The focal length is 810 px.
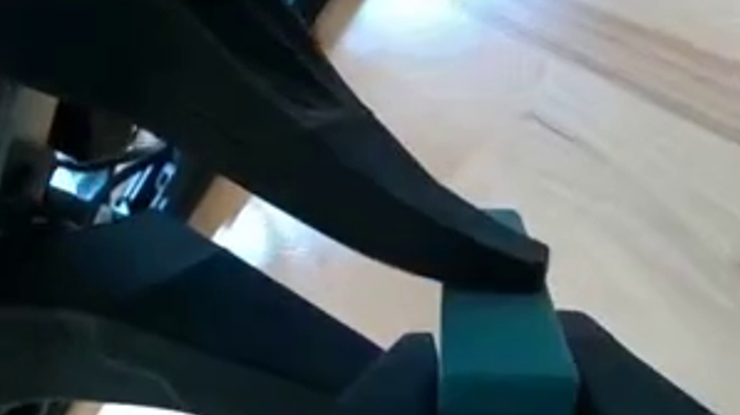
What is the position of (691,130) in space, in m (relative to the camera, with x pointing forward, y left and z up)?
(0.265, -0.107, 0.025)

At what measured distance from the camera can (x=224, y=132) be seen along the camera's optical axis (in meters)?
0.105

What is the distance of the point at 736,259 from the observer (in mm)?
235

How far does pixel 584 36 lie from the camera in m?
0.322

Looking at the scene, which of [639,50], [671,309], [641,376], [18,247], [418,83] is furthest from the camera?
[418,83]

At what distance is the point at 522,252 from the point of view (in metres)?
0.108

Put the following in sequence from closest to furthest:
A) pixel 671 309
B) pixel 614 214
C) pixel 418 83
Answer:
pixel 671 309 → pixel 614 214 → pixel 418 83

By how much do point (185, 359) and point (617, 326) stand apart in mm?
176

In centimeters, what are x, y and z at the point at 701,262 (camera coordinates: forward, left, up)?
(24.3, -10.1, -1.7)

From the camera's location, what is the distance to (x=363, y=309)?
1.173 ft

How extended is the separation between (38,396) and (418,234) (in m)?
0.062

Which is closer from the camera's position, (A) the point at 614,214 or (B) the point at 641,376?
(B) the point at 641,376

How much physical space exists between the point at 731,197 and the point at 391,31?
23.8 centimetres

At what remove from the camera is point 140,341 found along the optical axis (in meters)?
0.116

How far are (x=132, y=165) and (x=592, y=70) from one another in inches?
13.66

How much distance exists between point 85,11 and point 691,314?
0.199 m

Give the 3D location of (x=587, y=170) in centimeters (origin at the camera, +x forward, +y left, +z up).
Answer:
(29.3, -8.0, 1.4)

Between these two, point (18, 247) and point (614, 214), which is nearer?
point (18, 247)

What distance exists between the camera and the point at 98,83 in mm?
104

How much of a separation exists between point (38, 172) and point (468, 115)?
0.246 meters

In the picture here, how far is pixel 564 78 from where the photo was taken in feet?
1.051

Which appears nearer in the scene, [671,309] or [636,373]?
[636,373]

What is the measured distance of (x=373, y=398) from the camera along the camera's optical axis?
0.254 ft
